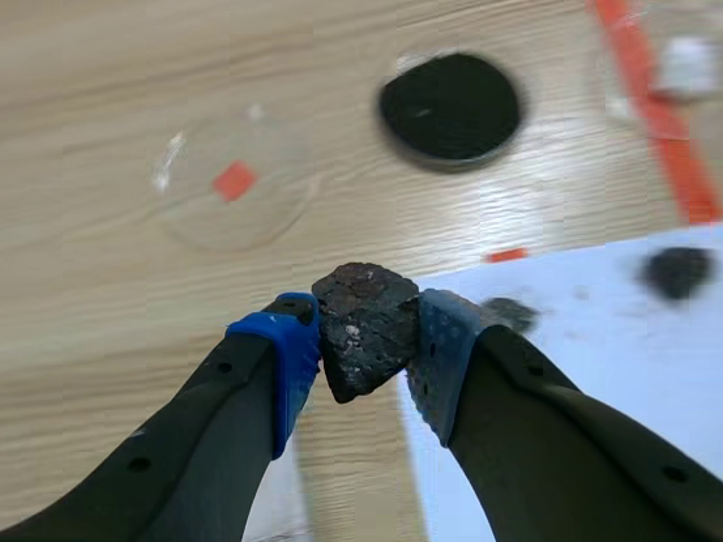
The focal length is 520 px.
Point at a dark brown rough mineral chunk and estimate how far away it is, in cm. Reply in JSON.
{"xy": [367, 302], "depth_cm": 12.6}
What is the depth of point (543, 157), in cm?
27.7
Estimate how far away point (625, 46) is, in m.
0.29
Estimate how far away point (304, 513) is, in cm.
22.3
